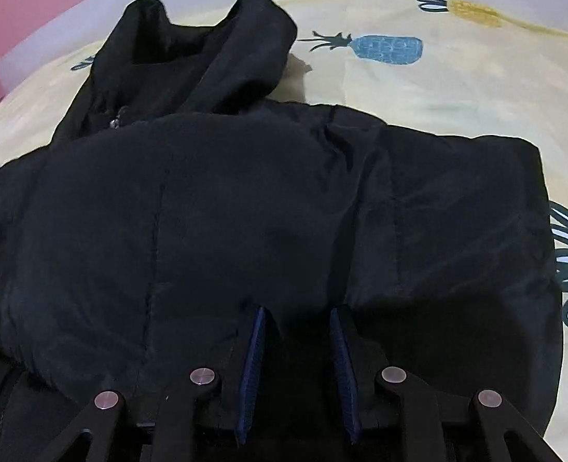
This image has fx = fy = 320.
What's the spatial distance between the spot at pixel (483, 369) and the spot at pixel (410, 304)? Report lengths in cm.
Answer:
about 3.8cm
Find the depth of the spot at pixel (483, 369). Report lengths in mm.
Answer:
about 89mm
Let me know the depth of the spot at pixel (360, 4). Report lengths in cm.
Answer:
about 46.1cm
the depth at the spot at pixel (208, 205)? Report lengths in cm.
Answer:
about 12.3cm
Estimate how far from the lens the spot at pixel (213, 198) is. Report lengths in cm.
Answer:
about 12.4cm
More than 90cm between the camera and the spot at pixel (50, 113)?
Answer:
no
